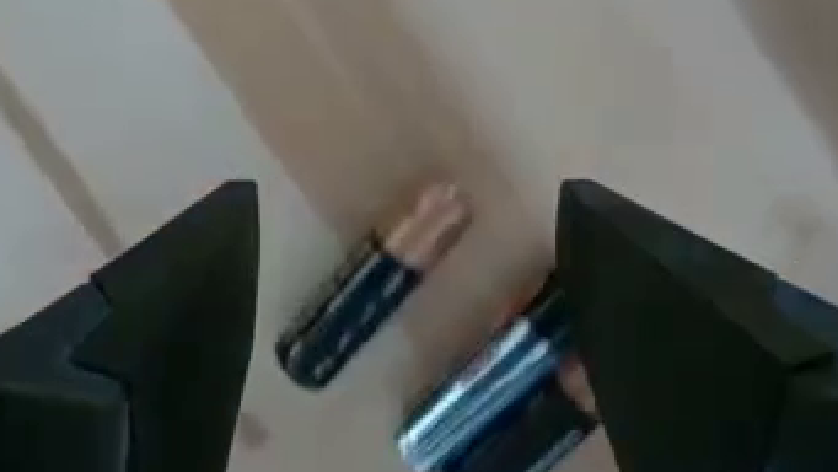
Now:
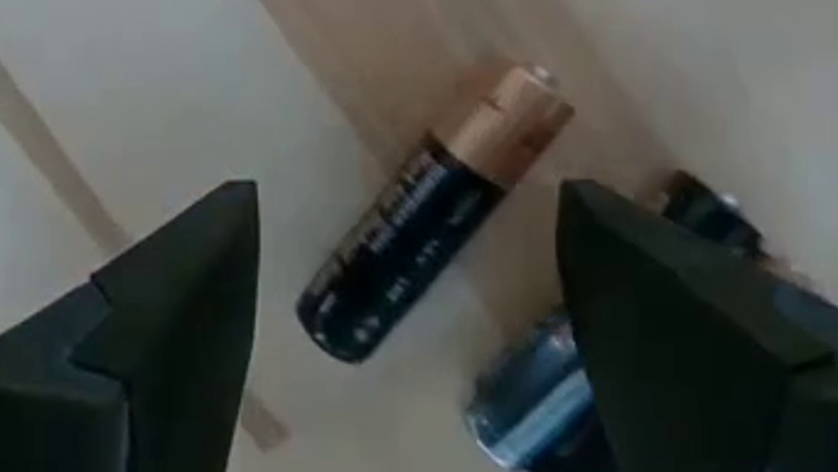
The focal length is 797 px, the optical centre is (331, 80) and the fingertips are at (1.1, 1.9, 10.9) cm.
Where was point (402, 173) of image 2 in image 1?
[352, 256]
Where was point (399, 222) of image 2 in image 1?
[348, 291]
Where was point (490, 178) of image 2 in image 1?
[412, 264]
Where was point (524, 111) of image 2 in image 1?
[437, 216]
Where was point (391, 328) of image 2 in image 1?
[341, 368]
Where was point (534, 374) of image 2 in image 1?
[442, 406]
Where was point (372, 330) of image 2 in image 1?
[327, 369]
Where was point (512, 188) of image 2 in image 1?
[429, 272]
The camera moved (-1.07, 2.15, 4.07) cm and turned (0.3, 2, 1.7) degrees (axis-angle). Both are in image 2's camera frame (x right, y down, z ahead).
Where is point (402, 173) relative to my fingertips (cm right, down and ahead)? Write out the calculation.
In image 1: (352, 256)
Lens distortion: small
Corrected for the turn = (352, 256) rotated by (-0.3, -2, -1.7) degrees = (329, 260)
Disparity in y = 260 − 173 = 87 px
Pixels from centre = 260 − 80 = 180 px
Depth = (focal length × move down − pixels from centre × move ahead) ÷ disparity = (797 × 2.15 − 180 × 4.07) ÷ 87 = (1713.55 − 732.6) ÷ 87 = 980.95 ÷ 87 = 11.3 cm
Right of the camera = (x − centre x) × depth ÷ focal length = (402 − 331) × 11.3 ÷ 797 = 1.0 cm
Down from the camera = (y − centre y) × depth ÷ focal length = (173 − 80) × 11.3 ÷ 797 = 1.3 cm
Offset = (right, down, depth) − fingertips = (1.0, 1.3, 11.3) − (1.1, 1.9, 10.9) = (-0.1, -0.6, 0.4) cm
Would closing now pinch that exact spot? yes
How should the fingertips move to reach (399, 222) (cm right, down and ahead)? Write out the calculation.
In image 1: (348, 291)
Lens distortion: small
Corrected for the turn = (348, 291) rotated by (-0.3, -2, -1.7) degrees = (327, 295)
Disparity in y = 295 − 222 = 73 px
Pixels from centre = 295 − 80 = 215 px
Depth = (focal length × move down − pixels from centre × move ahead) ÷ disparity = (797 × 2.15 − 215 × 4.07) ÷ 73 = (1713.55 − 875.05) ÷ 73 = 838.5 ÷ 73 = 11.5 cm
Right of the camera = (x − centre x) × depth ÷ focal length = (399 − 331) × 11.5 ÷ 797 = 1.0 cm
Down from the camera = (y − centre y) × depth ÷ focal length = (222 − 80) × 11.5 ÷ 797 = 2.0 cm
Offset = (right, down, depth) − fingertips = (1.0, 2.0, 11.5) − (1.1, 1.9, 10.9) = (-0.1, 0.1, 0.6) cm
Would closing now pinch that exact spot? yes
